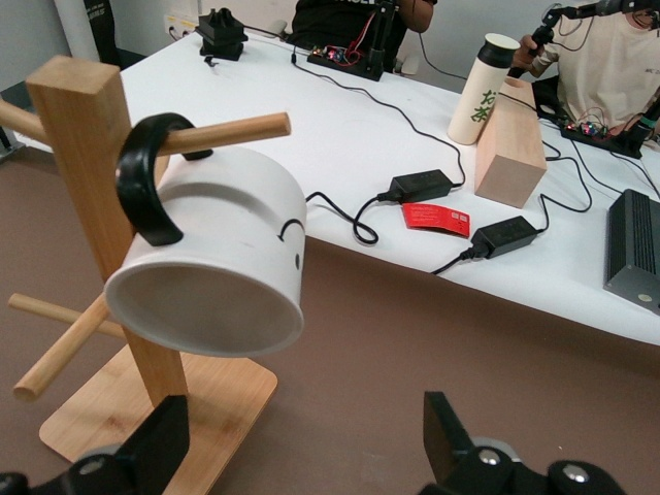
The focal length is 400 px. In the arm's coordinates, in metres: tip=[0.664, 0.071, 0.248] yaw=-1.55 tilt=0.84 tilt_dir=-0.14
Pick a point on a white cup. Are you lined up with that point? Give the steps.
White cup: at (213, 293)
Where the gripper would land if lowered straight down: below the image
Error right in the image ≈ -0.051 m
Error up in the image ≈ 0.065 m
Image right, in the arm's axes = (cos(yaw), sin(yaw)) = (cos(-1.55), sin(-1.55)) = (0.021, -1.000)
Image up, in the arm's axes = (-sin(yaw), cos(yaw)) = (1.000, 0.021)
Move = error right × image right + error up × image up = -0.051 × (0.021, -1.000) + 0.065 × (1.000, 0.021) = (0.064, 0.052) m
Goal = tip + move = (0.664, 0.071) + (0.064, 0.052) = (0.728, 0.123) m
Length of the move = √(0.064² + 0.052²) = 0.082 m
Lined up (within 0.02 m)? 0.082 ≥ 0.02, so no
